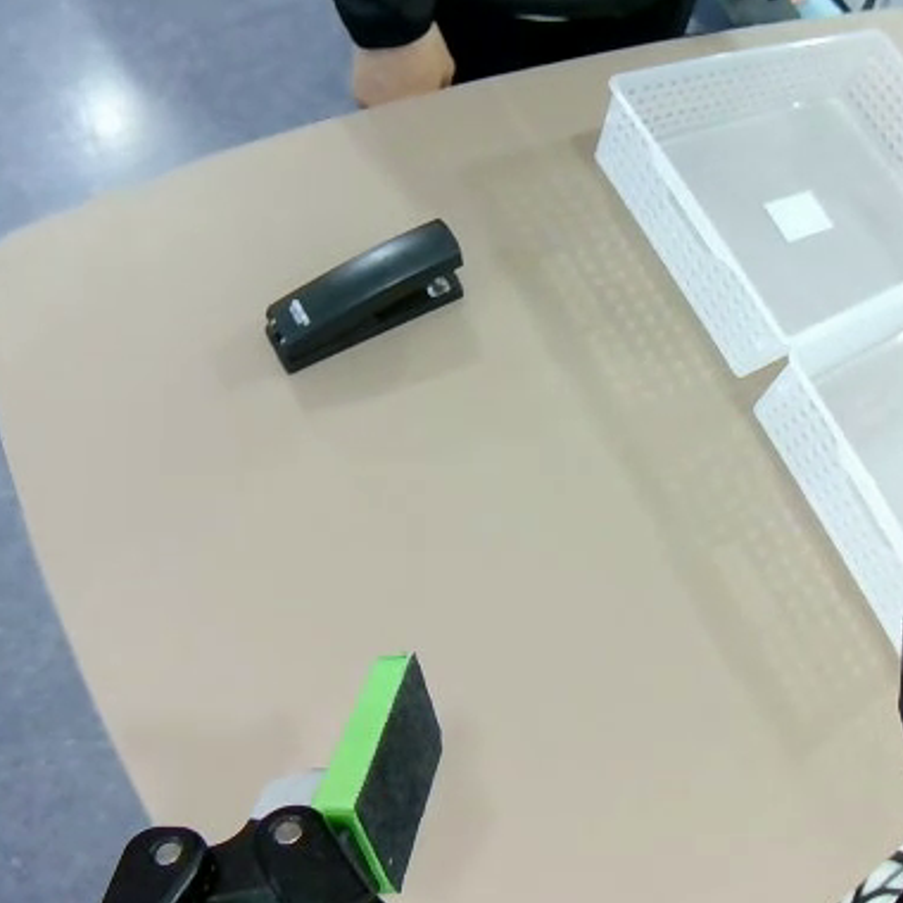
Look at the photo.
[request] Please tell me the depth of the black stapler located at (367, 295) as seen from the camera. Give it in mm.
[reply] 460 millimetres
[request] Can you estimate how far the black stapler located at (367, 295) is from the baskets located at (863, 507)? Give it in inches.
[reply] 12.1 inches
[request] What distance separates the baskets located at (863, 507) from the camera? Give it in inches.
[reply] 19.1 inches
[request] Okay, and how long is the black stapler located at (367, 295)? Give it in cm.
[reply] 11.7 centimetres
